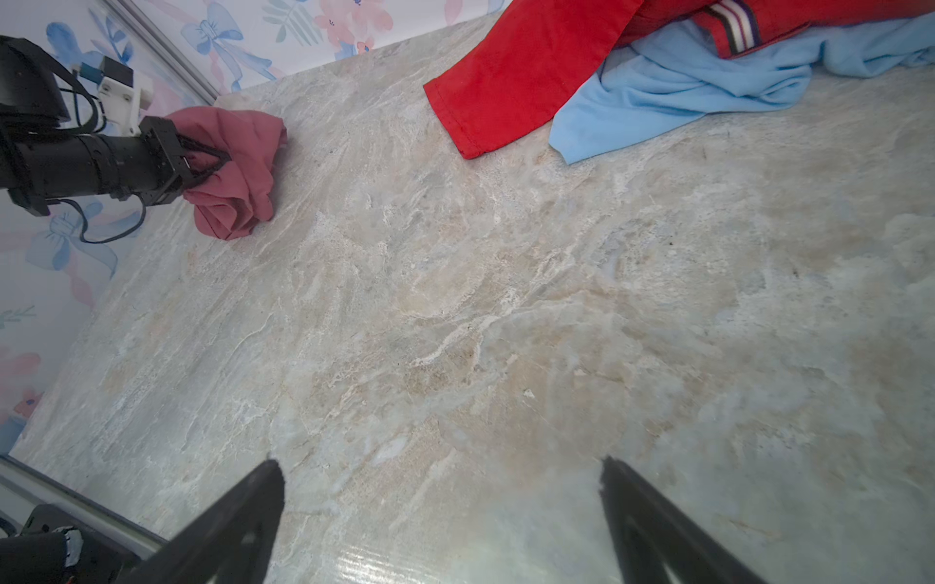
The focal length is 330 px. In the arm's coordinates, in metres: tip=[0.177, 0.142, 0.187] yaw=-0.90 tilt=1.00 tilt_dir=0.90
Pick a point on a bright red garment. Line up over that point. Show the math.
Bright red garment: at (526, 76)
Going straight down, the gripper lands at: (526, 475)
Error right in the picture ~ 0.052 m
Error up in the picture ~ 0.390 m
Picture right, in the arm's axes = (cos(yaw), sin(yaw)) = (cos(-0.90), sin(-0.90)) = (0.622, -0.783)
Picture up, in the arm's axes = (-sin(yaw), cos(yaw)) = (0.783, 0.622)
Move = error right * picture right + error up * picture up = 0.052 * (0.622, -0.783) + 0.390 * (0.783, 0.622) = (0.338, 0.202) m
Goal = tip + move = (0.177, 0.142) + (0.338, 0.202) = (0.515, 0.344) m
Length of the move = sqrt(0.338**2 + 0.202**2) = 0.394 m
Lined up to begin with (within 0.02 m)? 0.394 >= 0.02, so no
